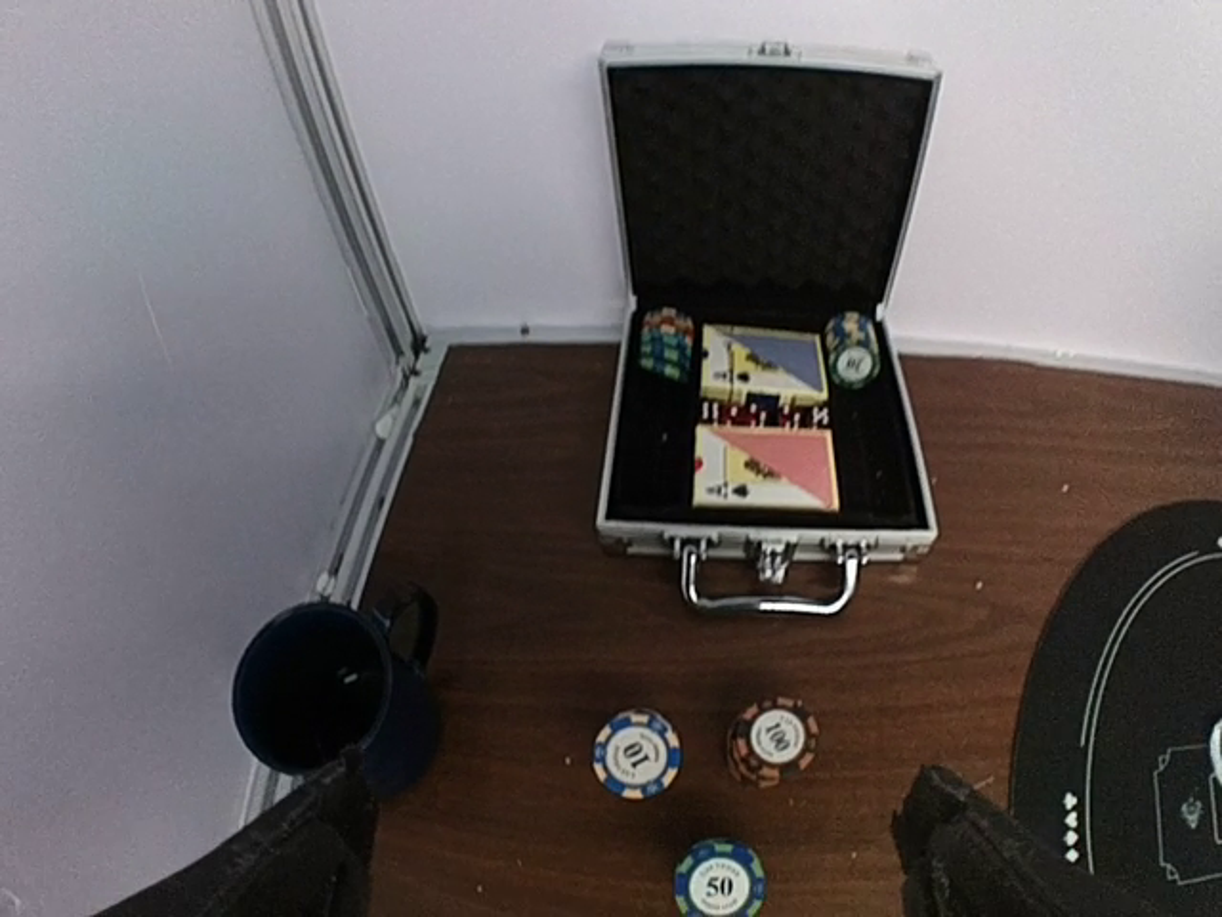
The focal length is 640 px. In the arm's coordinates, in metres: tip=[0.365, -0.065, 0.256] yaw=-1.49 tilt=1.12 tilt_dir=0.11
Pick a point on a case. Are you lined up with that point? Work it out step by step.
Case: pixel (766, 161)
Spot straight below the gripper: (657, 890)
Offset right in the picture ≈ 0.082 m
Offset up in the picture ≈ 0.378 m
Picture right, in the arm's axes = (cos(yaw), sin(yaw)) = (cos(-1.49), sin(-1.49)) = (0.081, -0.997)
Picture up, in the arm's axes = (-sin(yaw), cos(yaw)) = (0.997, 0.081)
Move = offset right × picture right + offset up × picture up = 0.082 × (0.081, -0.997) + 0.378 × (0.997, 0.081) = (0.384, -0.051) m
New position = tip + move = (0.365, -0.065) + (0.384, -0.051) = (0.749, -0.116) m
Distance to move = √(0.384² + (-0.051)²) = 0.387 m
Lined up (within 0.02 m)? 0.387 ≥ 0.02, so no
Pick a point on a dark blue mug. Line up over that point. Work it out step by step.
Dark blue mug: pixel (329, 682)
Spot straight below the gripper: (657, 890)
Offset right in the picture ≈ -0.188 m
Offset up in the picture ≈ 0.100 m
Picture right, in the arm's axes = (cos(yaw), sin(yaw)) = (cos(-1.49), sin(-1.49)) = (0.081, -0.997)
Picture up, in the arm's axes = (-sin(yaw), cos(yaw)) = (0.997, 0.081)
Move = offset right × picture right + offset up × picture up = -0.188 × (0.081, -0.997) + 0.100 × (0.997, 0.081) = (0.084, 0.196) m
New position = tip + move = (0.365, -0.065) + (0.084, 0.196) = (0.449, 0.131) m
Distance to move = √(0.084² + 0.196²) = 0.213 m
Already lined up (within 0.02 m)? 0.213 ≥ 0.02, so no
